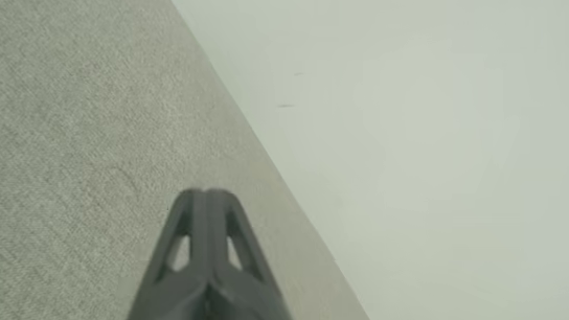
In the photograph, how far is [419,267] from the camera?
83.4 cm

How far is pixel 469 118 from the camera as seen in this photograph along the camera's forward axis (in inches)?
27.60

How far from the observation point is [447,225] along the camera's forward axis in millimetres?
791

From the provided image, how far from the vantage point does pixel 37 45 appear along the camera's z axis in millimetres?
219

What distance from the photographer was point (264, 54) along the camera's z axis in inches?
25.23

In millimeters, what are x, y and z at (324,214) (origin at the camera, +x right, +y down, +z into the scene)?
(58, 81, 773)

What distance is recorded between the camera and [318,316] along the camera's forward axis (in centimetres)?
43.3

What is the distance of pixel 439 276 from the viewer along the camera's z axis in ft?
2.768

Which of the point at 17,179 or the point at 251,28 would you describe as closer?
the point at 17,179

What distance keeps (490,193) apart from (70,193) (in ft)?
2.214

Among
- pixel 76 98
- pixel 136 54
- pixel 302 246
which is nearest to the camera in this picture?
pixel 76 98

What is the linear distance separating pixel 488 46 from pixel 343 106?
0.177 meters

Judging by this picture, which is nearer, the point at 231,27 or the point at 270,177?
the point at 270,177

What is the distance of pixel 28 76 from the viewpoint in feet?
0.669

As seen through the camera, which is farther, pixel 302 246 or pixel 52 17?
pixel 302 246

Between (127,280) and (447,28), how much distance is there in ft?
1.761

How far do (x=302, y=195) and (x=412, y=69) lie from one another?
224 mm

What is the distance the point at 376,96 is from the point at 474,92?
0.118 metres

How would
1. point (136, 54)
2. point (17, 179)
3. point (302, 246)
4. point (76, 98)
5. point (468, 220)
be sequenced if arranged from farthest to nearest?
point (468, 220)
point (302, 246)
point (136, 54)
point (76, 98)
point (17, 179)

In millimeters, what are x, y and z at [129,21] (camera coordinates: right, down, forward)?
(-103, -93, 330)

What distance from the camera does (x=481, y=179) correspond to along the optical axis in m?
0.749

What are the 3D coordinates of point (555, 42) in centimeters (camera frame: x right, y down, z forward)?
(30.9, -13.5, 65.3)

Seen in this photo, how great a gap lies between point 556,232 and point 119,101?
2.404 feet
